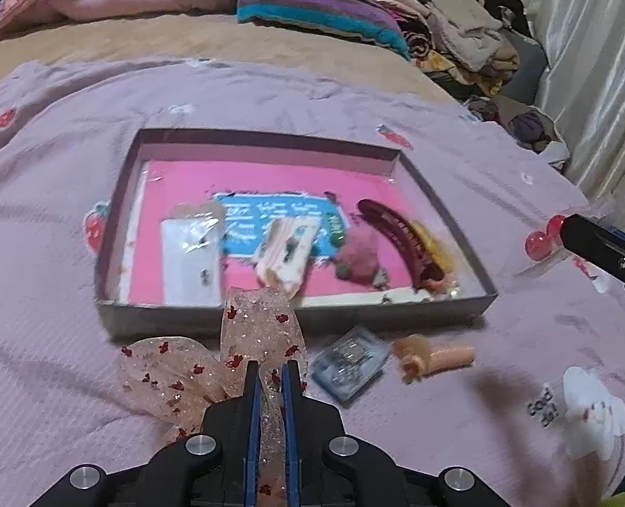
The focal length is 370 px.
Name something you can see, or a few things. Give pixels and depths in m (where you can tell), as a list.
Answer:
- sheer pink glitter bow [205,365]
- white card packet [188,257]: 0.246 m
- pink-white clip [288,257]: 0.267 m
- small blue packet [348,368]: 0.229 m
- tray [391,314]: 0.256 m

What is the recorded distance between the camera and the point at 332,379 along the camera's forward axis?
22.4 cm

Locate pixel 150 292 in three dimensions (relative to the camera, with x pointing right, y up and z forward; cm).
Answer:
(-11.4, -2.7, 24.4)

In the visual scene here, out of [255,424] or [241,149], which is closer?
[255,424]

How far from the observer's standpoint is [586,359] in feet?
1.049

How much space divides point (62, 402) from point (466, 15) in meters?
2.114

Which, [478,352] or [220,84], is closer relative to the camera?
[478,352]

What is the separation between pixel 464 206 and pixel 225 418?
1.427ft

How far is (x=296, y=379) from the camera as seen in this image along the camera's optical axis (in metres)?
0.107

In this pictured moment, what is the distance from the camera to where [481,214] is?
0.448m

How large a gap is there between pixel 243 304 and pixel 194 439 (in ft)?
0.258

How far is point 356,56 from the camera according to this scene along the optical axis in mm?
950

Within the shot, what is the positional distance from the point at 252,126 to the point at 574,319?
46.0cm

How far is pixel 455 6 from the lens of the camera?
1538 mm

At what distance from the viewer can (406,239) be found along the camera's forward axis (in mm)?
328

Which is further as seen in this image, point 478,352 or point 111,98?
point 111,98

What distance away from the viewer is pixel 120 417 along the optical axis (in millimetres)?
177

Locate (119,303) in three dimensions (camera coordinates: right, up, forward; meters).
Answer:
(-0.109, -0.027, 0.189)
